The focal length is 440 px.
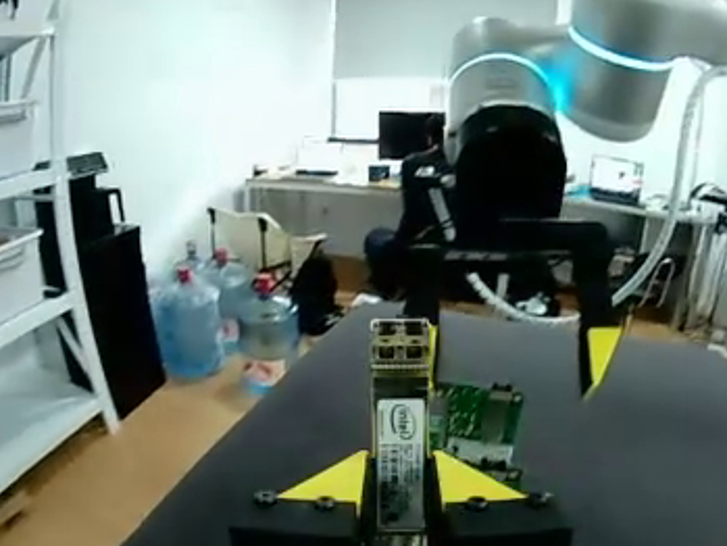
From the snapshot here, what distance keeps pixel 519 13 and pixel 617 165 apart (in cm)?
124.3

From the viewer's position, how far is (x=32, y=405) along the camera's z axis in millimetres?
1269

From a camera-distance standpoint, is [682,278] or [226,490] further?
[682,278]

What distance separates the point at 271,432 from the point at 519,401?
0.291 m

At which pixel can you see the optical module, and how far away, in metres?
(400, 405), 0.102 metres

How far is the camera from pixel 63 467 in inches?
47.05

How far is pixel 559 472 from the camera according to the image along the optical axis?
1.261 feet

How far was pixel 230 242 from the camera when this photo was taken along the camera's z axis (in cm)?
227.7

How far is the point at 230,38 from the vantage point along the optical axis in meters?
2.416

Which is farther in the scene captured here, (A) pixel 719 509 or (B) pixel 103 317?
(B) pixel 103 317

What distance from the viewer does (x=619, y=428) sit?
0.437 metres

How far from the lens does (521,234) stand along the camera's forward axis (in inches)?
10.44

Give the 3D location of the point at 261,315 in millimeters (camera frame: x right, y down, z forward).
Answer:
(-397, 163, 1664)

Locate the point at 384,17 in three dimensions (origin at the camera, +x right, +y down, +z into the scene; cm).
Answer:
(11.9, -189.3, 285.4)

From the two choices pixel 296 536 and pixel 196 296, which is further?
pixel 196 296

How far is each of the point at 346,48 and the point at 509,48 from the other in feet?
10.169

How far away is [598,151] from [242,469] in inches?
116.16

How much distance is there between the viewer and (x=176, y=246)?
234.8 centimetres
